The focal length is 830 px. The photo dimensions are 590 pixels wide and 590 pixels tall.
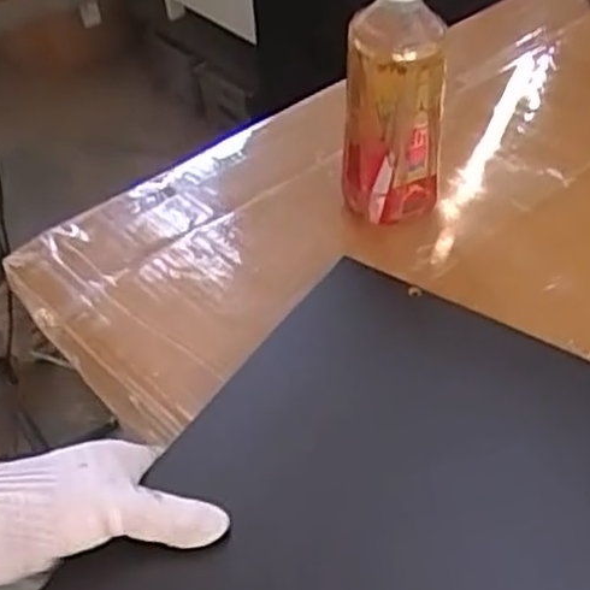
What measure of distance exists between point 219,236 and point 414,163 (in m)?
0.155

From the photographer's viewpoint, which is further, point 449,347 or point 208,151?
point 208,151

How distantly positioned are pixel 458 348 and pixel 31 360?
3.756 ft

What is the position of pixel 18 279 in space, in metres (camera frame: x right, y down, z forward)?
(-0.192, -0.009, 0.611)

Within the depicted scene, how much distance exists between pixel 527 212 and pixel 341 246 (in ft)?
0.492

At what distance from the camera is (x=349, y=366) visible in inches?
21.26

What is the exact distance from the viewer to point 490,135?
0.690 meters

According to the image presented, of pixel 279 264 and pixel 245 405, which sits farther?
pixel 279 264

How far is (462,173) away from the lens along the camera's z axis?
2.221 feet

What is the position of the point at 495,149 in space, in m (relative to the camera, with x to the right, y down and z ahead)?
(0.167, -0.121, 0.686)

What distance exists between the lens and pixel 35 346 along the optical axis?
1.498m

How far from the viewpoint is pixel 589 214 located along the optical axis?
63.2 cm

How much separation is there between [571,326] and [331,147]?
0.851 ft

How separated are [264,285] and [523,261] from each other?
0.623ft

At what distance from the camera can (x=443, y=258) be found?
0.601 meters

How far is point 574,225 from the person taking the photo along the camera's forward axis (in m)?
0.618

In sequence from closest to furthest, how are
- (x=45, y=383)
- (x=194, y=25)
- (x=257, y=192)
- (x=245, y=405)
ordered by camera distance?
(x=245, y=405) < (x=257, y=192) < (x=45, y=383) < (x=194, y=25)

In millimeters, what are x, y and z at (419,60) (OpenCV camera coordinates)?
(80, -147, 529)

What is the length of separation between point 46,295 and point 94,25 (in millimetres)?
1609

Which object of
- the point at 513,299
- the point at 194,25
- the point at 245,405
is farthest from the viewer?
the point at 194,25

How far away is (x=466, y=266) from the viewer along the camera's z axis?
0.598 metres

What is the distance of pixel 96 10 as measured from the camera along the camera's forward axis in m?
2.034

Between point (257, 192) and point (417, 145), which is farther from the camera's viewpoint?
point (257, 192)
